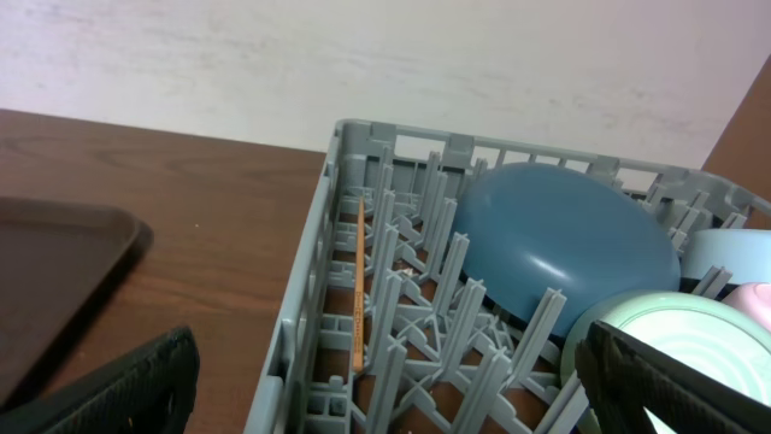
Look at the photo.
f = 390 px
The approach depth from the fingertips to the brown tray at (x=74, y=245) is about 23.0 centimetres.
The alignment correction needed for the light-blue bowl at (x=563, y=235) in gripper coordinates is 13.7 centimetres right and 6.6 centimetres down.
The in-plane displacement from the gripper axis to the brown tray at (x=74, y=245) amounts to 27.7 centimetres left and 9.7 centimetres down.
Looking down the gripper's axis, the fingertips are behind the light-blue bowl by 19.3 centimetres.
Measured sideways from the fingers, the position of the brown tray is 27.7 centimetres left.
